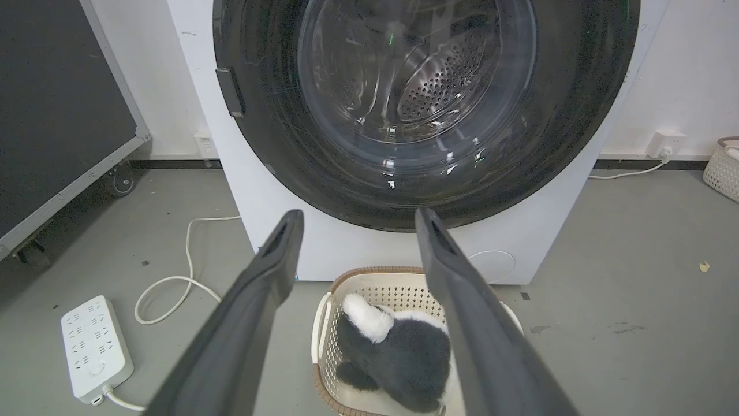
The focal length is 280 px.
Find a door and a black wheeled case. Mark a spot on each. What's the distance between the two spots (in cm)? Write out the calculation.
Door: at (271, 138), depth ~ 40.5 cm
Black wheeled case: at (58, 115), depth ~ 72.4 cm
Offset in the image plane ~ 71.9 cm
Depth offset = 72.4 - 40.5 = 31.9 cm
Straight-line distance = sqrt(offset in the image plane**2 + depth offset**2) = sqrt(71.9**2 + 31.9**2) = 78.7 cm
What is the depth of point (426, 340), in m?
0.45
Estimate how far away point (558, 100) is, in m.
0.35
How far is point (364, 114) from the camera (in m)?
0.44
